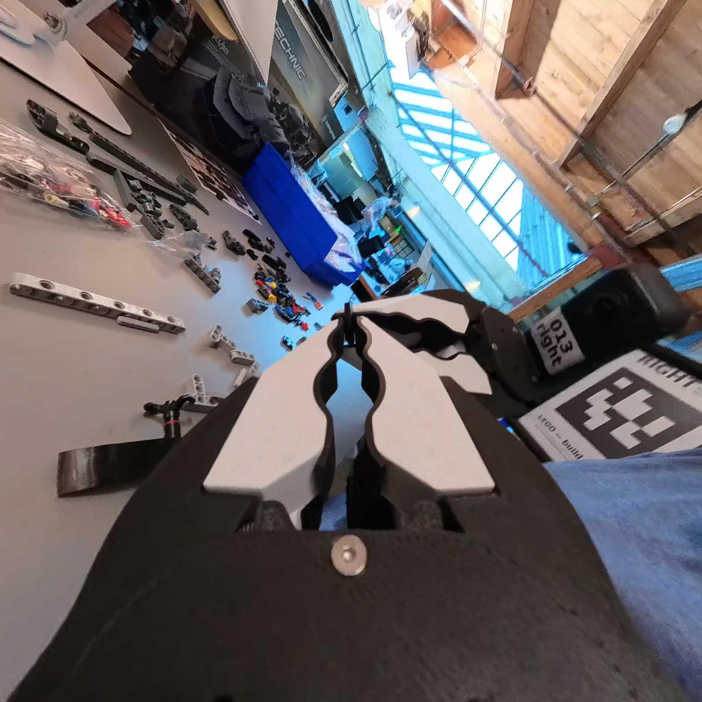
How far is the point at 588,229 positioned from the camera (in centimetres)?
359.1

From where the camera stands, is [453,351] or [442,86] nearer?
[453,351]

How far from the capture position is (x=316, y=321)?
492 millimetres

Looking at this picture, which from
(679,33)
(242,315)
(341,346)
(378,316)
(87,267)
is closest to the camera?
(341,346)

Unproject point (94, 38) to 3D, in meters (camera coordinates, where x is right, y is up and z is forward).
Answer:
(-0.394, 0.480, 0.453)

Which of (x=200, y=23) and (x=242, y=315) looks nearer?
(x=242, y=315)

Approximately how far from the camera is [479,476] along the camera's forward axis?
66 millimetres

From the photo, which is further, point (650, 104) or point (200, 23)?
point (650, 104)

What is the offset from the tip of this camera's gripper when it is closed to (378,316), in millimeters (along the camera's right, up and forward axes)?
(15, 4, 11)

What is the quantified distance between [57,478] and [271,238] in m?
0.515

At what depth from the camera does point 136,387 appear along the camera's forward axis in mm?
164

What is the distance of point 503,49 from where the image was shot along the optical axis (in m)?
3.185

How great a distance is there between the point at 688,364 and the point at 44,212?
85.2 centimetres

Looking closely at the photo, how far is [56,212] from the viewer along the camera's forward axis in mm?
193

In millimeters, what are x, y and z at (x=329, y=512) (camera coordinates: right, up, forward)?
(-15, -117, 214)

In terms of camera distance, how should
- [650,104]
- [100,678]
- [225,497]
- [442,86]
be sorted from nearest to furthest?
[100,678]
[225,497]
[650,104]
[442,86]

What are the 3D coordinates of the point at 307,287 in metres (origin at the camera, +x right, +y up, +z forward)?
(-0.085, 0.124, 0.575)

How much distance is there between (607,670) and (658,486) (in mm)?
261

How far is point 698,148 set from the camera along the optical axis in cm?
248.3

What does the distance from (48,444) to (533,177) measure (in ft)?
16.194

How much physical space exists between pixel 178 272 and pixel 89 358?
0.133 meters

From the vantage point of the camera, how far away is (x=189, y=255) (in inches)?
11.03

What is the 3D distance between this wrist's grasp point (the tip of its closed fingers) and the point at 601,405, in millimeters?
647

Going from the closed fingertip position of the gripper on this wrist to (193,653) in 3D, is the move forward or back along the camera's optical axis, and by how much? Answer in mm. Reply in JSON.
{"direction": "back", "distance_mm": 112}

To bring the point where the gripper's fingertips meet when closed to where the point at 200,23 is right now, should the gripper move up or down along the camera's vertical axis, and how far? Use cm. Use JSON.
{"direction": "up", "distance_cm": 47.9}

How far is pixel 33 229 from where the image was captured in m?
0.171

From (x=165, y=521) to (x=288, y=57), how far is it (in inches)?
29.66
